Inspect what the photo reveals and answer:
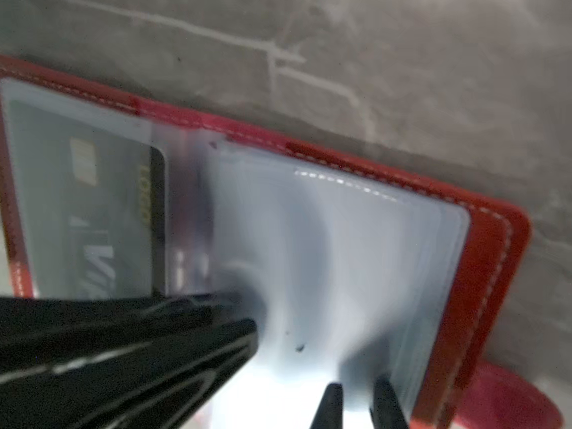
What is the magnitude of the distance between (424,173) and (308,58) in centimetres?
3.6

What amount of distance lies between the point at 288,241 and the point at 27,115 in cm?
8.9

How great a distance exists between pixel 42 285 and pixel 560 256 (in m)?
0.167

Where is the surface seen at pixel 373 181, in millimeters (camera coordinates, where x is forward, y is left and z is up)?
(78, -21, 7)

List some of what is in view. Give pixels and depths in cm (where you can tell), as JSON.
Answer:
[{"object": "dark credit card", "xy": [101, 207], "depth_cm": 11.8}, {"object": "clear sleeve", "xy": [337, 254]}]

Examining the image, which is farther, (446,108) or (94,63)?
(94,63)

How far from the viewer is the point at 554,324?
71mm

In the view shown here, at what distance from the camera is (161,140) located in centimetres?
10.0

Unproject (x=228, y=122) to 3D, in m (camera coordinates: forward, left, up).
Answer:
(0.090, 0.014, 0.022)

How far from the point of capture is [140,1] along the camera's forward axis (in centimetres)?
9.2

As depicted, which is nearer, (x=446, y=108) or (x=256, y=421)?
(x=446, y=108)

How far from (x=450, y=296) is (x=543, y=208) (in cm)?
2.8

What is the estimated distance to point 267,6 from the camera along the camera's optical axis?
0.078m

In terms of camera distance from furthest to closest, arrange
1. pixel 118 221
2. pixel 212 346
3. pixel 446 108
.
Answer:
pixel 118 221
pixel 212 346
pixel 446 108

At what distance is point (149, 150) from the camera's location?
103 mm

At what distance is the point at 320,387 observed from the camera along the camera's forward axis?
104 mm

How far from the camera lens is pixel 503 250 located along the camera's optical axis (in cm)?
7.0

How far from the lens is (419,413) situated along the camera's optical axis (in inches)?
3.57
